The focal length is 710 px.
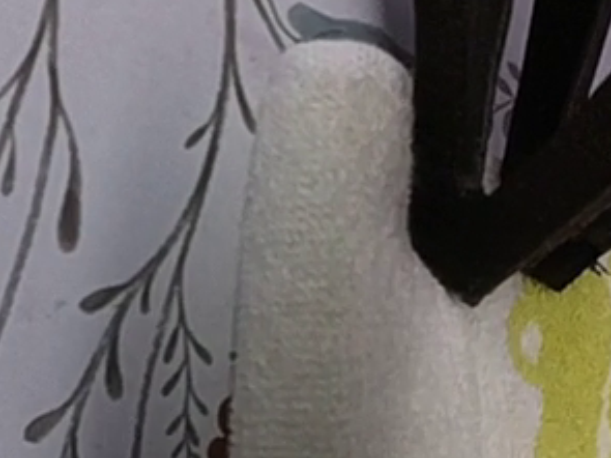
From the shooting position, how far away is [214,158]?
0.332 ft

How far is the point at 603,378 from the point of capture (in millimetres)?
137

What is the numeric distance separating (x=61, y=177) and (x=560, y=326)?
0.309 feet

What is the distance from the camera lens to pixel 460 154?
9.7cm

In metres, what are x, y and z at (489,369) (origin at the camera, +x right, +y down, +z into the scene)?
(0.031, 0.023, 0.114)

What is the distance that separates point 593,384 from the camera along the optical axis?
0.135 metres

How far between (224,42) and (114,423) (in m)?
0.058

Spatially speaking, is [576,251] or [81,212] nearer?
[81,212]

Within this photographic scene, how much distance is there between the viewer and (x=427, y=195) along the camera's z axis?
10.0 centimetres

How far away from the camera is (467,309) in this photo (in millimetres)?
106

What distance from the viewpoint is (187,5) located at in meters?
0.102

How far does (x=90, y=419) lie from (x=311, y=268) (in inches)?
1.38

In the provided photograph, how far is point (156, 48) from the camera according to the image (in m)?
0.098

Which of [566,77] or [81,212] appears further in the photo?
[566,77]

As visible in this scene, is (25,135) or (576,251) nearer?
(25,135)

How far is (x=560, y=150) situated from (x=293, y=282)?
3.8cm

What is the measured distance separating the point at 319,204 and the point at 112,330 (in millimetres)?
32

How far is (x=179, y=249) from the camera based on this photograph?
0.096 meters

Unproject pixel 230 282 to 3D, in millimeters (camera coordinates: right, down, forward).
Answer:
(-11, 8, 100)

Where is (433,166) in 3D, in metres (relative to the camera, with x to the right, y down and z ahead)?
(0.018, -0.009, 0.099)
